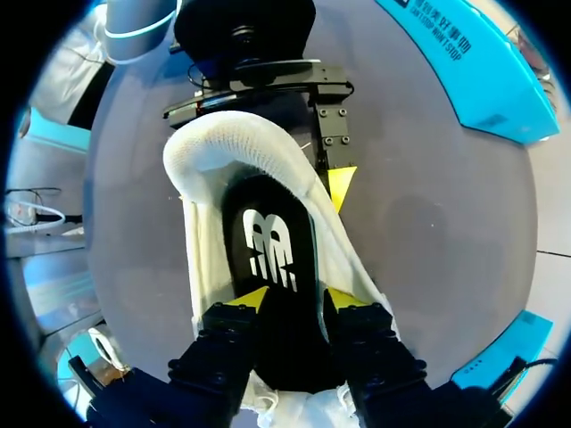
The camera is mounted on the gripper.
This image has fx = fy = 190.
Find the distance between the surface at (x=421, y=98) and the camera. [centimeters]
15.6
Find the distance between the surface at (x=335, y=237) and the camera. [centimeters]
9.2
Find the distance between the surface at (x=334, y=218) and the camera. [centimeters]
9.0
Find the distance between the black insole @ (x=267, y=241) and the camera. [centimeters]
11.9
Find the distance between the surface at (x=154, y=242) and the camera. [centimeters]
16.6
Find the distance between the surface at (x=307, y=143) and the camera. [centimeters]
16.1
